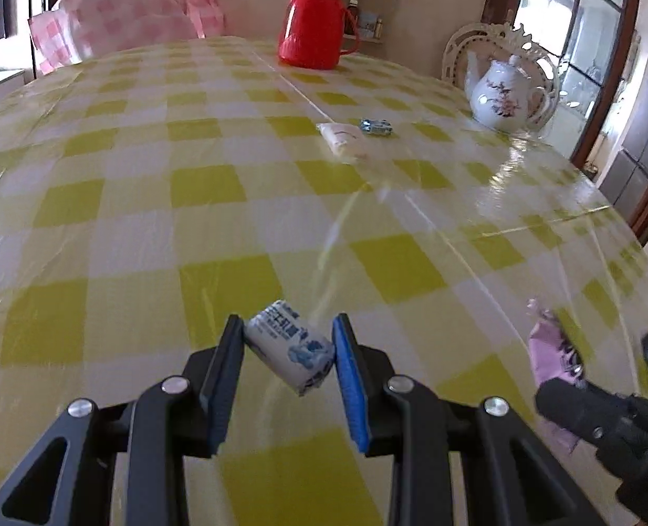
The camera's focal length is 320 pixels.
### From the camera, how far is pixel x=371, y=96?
Roughly 0.504 m from the viewpoint.

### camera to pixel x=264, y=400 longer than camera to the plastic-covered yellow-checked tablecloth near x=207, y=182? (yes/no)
No

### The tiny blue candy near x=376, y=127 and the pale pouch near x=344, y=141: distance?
Approximately 0.095 m.

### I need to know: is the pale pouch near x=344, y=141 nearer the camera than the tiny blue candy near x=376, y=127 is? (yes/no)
Yes

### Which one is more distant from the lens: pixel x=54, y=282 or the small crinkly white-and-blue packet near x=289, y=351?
Probably pixel x=54, y=282.

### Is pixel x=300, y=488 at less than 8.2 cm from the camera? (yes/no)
No

